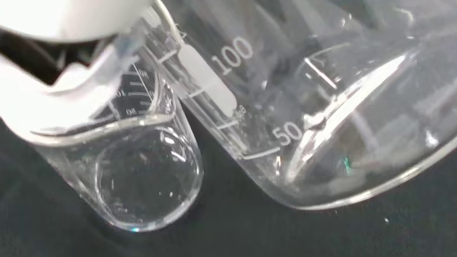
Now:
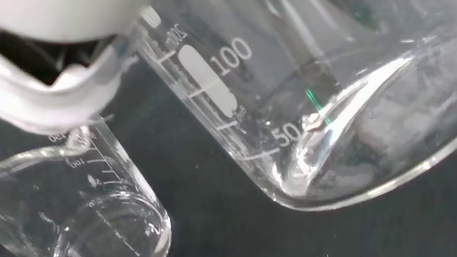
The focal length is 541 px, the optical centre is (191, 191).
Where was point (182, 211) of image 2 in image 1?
[211, 146]
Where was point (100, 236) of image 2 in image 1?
[152, 177]
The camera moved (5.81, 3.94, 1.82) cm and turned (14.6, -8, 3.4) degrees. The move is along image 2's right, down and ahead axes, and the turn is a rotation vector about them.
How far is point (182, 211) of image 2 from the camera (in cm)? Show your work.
Same point in image 1: (211, 146)
Lens distortion: small
With the camera's turn undone = (211, 146) rotated by (-14.6, 8, -3.4) degrees = (290, 282)
Shift in x = 290 - 182 = 108 px
Pixels from centre = 290 - 191 = 99 px
Depth = (focal length * move right - pixels from centre * move ahead) / shift = (541 * 5.81 - 99 * 1.82) / 108 = (3143.21 - 180.18) / 108 = 2963.03 / 108 = 27.4 cm
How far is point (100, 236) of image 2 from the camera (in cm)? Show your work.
Same point in image 1: (152, 177)
Lens distortion: small
With the camera's turn undone = (152, 177) rotated by (-14.6, 8, -3.4) degrees = (231, 317)
Shift in x = 231 - 100 = 131 px
Pixels from centre = 231 - 191 = 40 px
Depth = (focal length * move right - pixels from centre * move ahead) / shift = (541 * 5.81 - 40 * 1.82) / 131 = (3143.21 - 72.8) / 131 = 3070.41 / 131 = 23.4 cm
